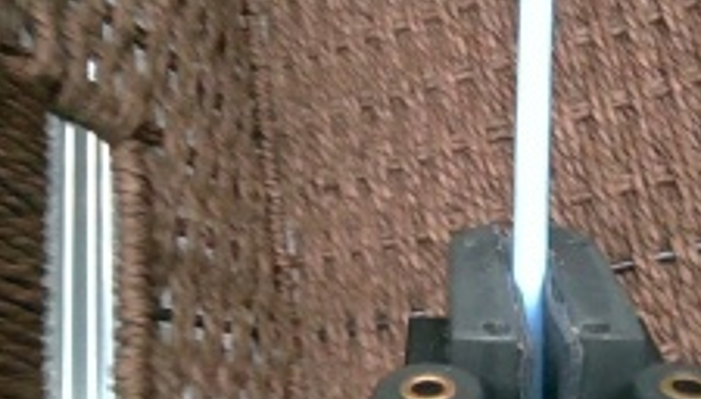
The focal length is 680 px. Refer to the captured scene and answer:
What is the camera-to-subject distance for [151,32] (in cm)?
19.0

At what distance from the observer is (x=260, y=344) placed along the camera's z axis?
19.8 cm

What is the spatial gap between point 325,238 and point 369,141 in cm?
3.5

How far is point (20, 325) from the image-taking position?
4.98 inches

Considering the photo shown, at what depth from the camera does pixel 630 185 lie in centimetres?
19.0

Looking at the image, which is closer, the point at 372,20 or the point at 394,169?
the point at 394,169

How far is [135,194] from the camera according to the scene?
0.551ft

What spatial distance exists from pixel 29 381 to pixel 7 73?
0.058 m

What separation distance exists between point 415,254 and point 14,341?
4.52 inches

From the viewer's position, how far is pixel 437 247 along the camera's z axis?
20.6cm

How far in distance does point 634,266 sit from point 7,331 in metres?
0.151

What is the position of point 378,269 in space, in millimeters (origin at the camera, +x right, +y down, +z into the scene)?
(9, 22, 211)

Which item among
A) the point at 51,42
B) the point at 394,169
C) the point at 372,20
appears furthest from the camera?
the point at 372,20

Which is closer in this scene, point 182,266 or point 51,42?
point 51,42

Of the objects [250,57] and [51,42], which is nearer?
[51,42]

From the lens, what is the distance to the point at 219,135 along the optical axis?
0.213m

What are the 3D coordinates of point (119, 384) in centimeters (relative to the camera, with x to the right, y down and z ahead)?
(-4.9, 4.0, 15.1)

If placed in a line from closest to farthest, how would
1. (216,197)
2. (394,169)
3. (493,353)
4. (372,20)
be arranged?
(493,353)
(216,197)
(394,169)
(372,20)

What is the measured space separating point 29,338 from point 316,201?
0.369 ft

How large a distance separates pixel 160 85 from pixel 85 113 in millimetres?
32

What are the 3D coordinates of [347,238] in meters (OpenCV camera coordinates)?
(0.000, 0.013, 0.219)

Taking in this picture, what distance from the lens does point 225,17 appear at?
0.238m

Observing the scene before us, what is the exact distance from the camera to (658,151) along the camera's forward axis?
7.50 inches
